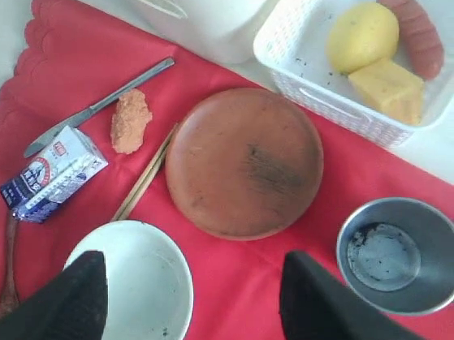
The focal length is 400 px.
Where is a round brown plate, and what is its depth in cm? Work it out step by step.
Pixel: (244, 161)
Edge pixels: (206, 230), (285, 98)
Size in pixels = sqrt((285 - 206)^2 + (230 - 98)^2) = 154 px
Actual size ≈ 14.5 cm
Distance = focal length * actual size / size in pixels = 400 * 14.5 / 154 = 37.7 cm
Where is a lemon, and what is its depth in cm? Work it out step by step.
Pixel: (362, 38)
Edge pixels: (351, 8), (371, 62)
Size in pixels = sqrt((371 - 351)^2 + (62 - 8)^2) = 58 px
Actual size ≈ 5.1 cm
Distance = focal length * actual size / size in pixels = 400 * 5.1 / 58 = 35.2 cm
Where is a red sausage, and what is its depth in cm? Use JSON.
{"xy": [418, 33], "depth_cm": 34.3}
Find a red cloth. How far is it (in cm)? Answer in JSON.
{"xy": [83, 53], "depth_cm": 47.4}
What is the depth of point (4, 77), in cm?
52.1
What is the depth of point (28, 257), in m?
0.442
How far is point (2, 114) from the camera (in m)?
0.501
